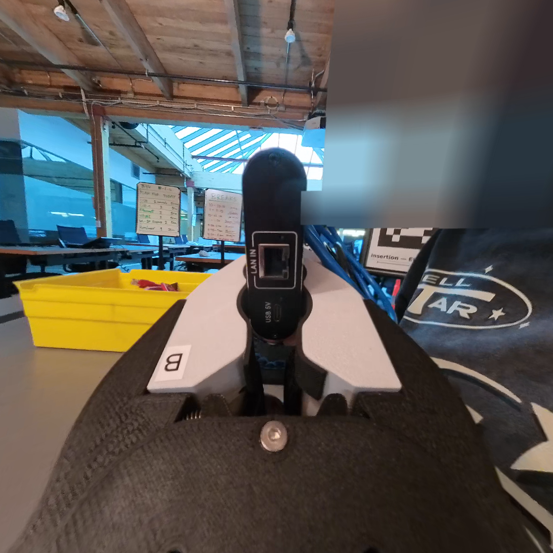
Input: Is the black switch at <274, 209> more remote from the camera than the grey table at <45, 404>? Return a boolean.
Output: false
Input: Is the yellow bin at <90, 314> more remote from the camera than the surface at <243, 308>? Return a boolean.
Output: true
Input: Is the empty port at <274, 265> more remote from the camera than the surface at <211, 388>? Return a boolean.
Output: true
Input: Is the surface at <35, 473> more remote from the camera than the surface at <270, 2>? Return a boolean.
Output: false
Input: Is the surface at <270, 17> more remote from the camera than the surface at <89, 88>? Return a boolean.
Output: false
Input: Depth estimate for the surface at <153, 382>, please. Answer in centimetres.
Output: Roughly 6.4cm from the viewpoint.
